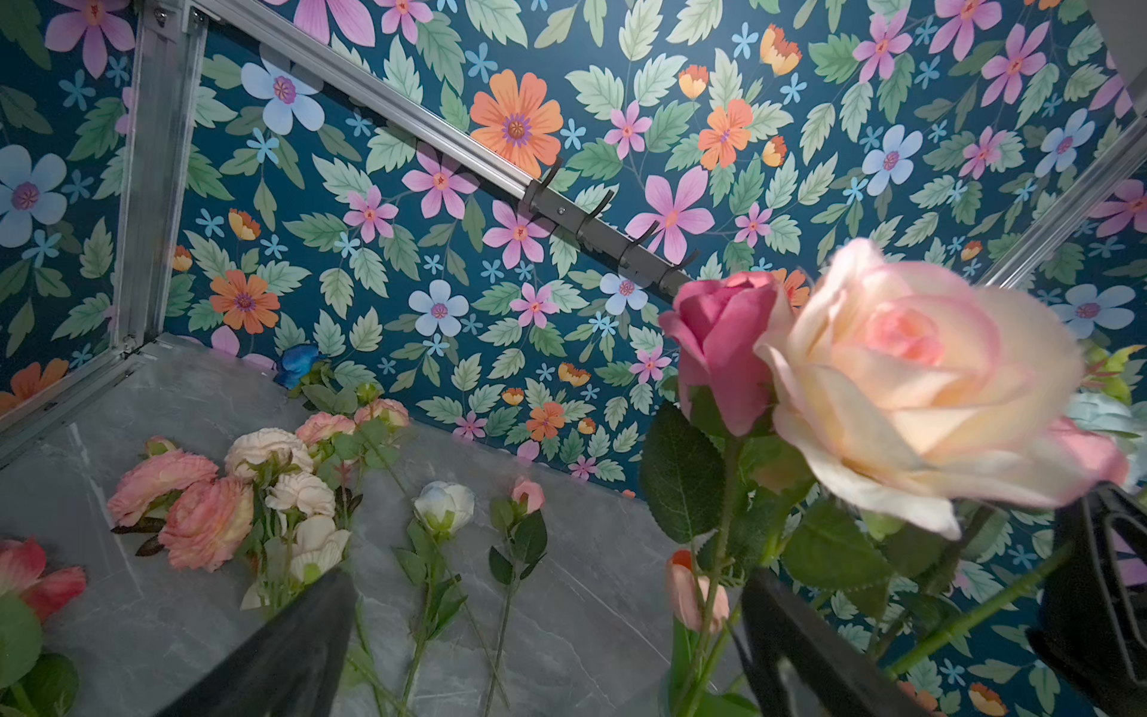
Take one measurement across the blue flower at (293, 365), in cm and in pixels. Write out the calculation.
Actual size ≈ 6.6 cm
Endpoints: (279, 384), (310, 344)
Apparent size = √((310 - 279)² + (384 - 344)²) = 51 px
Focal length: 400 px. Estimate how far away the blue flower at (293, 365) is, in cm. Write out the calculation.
Distance = focal length · actual size / apparent size = 400 · 6.6 / 51 = 51.8 cm
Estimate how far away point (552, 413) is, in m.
0.73
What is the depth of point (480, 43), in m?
0.47
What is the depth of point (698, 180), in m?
0.58
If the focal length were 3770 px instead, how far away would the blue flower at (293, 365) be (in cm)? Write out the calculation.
Distance = focal length · actual size / apparent size = 3770 · 6.6 / 51 = 487.9 cm
